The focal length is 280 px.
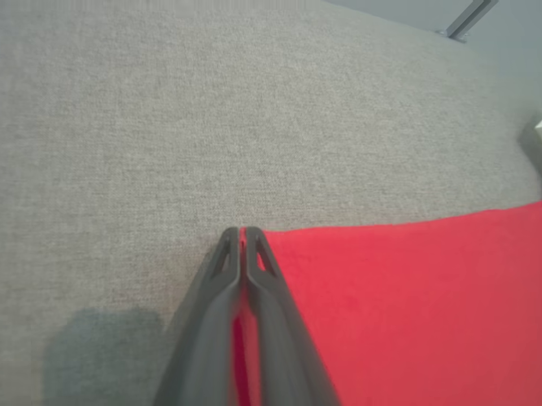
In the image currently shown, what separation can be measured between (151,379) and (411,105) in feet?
0.82

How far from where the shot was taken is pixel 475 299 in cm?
15.8

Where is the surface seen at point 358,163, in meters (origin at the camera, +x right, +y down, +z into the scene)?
(0.052, -0.023, 0.172)

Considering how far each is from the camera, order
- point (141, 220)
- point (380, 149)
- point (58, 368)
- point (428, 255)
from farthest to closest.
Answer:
point (380, 149) > point (428, 255) > point (141, 220) > point (58, 368)

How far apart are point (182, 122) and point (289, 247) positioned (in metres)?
0.08

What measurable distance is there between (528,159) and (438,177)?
0.15 meters

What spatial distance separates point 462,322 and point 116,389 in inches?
6.44

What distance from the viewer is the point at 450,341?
0.458ft

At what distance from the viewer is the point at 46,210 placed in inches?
3.65

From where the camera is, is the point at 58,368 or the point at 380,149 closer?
the point at 58,368

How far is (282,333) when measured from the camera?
6.4 centimetres

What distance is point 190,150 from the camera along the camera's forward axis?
0.420 feet

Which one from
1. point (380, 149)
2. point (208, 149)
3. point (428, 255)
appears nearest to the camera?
point (208, 149)

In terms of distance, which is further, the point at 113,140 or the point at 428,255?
the point at 428,255

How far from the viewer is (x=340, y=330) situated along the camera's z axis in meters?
0.12

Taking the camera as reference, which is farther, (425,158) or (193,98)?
(425,158)

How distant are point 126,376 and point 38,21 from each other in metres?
0.17

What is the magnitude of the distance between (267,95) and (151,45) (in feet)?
0.23

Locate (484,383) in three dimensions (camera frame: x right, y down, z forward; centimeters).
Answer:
(10.7, 9.0, 13.8)

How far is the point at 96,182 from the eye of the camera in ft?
0.34

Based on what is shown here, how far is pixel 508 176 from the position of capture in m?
0.24

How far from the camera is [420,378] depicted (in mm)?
126

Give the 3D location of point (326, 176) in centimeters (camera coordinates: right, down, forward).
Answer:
(3.0, -1.4, 15.6)
